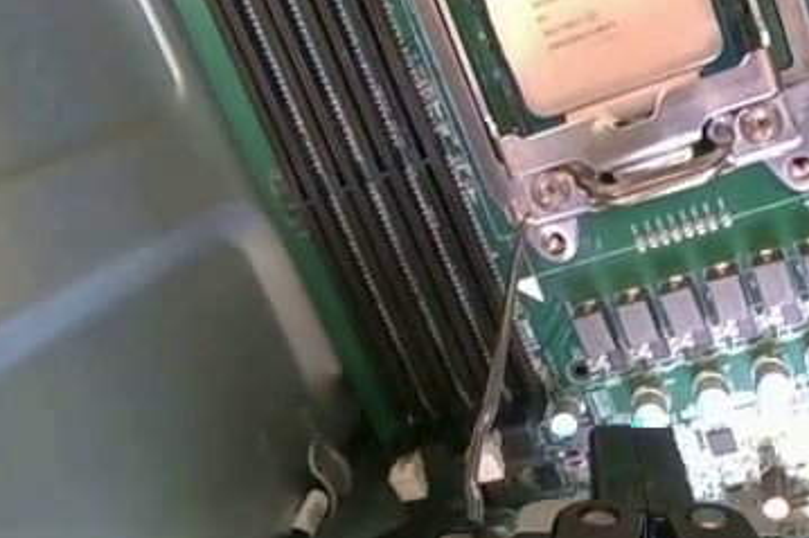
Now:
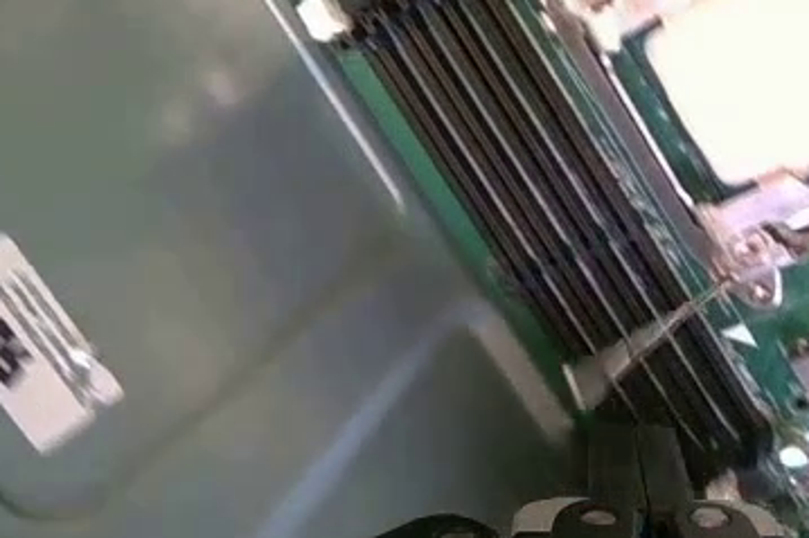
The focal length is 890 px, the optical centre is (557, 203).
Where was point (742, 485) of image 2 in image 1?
[509, 452]
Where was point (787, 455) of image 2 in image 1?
[558, 424]
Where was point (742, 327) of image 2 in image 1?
[531, 279]
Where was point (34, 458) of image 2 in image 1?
out of view
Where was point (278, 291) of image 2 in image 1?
[1, 131]
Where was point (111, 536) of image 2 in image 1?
out of view
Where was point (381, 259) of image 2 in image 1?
[145, 139]
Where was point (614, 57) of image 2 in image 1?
out of view
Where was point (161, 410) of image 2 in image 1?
out of view
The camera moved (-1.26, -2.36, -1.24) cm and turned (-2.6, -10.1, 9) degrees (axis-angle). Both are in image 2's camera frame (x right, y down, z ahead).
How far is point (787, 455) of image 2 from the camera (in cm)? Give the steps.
In image 1: (558, 424)
Lens distortion: small
With the camera's turn undone = (558, 424) rotated by (2.6, 10.1, -9) degrees = (747, 370)
Parallax in y = 370 - 455 = -85 px
Pixels from centre = 370 - 203 = 167 px
Depth = (focal length · move down - pixels from centre · move ahead) / parallax = (890 · (-2.36) - 167 · (-1.24)) / (-85) = (-2100.4 - (-207.08)) / (-85) = -1893.32 / (-85) = 22.3 cm
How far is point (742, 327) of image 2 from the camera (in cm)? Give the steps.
In image 1: (531, 279)
Lens distortion: small
With the camera's turn undone = (531, 279) rotated by (2.6, 10.1, -9) degrees = (697, 230)
Parallax in y = 230 - 327 = -97 px
Pixels from centre = 230 - 203 = 27 px
Depth = (focal length · move down - pixels from centre · move ahead) / parallax = (890 · (-2.36) - 27 · (-1.24)) / (-97) = (-2100.4 - (-33.48)) / (-97) = -2066.92 / (-97) = 21.3 cm
